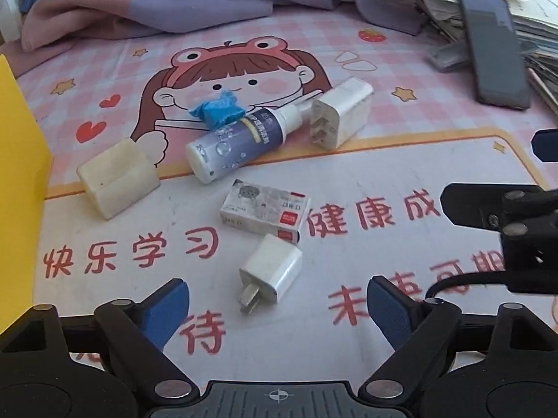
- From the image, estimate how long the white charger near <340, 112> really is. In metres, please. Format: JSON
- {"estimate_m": 0.066}
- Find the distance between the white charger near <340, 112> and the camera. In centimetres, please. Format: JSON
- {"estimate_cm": 26.1}
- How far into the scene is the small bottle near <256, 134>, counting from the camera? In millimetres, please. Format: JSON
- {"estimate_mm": 266}
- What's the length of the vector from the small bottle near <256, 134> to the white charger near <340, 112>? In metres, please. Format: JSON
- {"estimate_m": 0.064}
